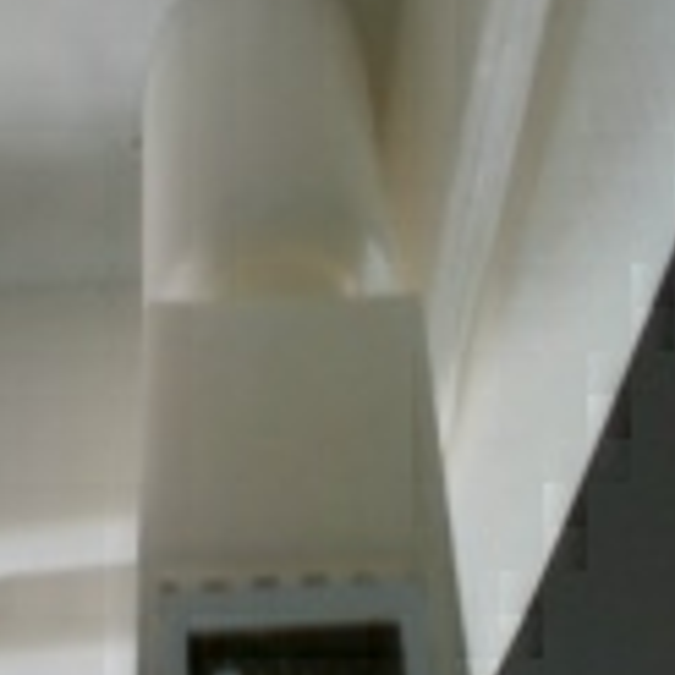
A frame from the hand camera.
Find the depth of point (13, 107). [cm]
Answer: 12.2
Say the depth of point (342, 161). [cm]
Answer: 11.4
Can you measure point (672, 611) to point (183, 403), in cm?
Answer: 18.5
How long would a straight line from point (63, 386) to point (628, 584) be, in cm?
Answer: 14.6
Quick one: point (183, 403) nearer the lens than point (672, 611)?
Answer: yes
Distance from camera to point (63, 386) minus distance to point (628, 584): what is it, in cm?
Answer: -8.5
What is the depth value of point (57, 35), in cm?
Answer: 11.9
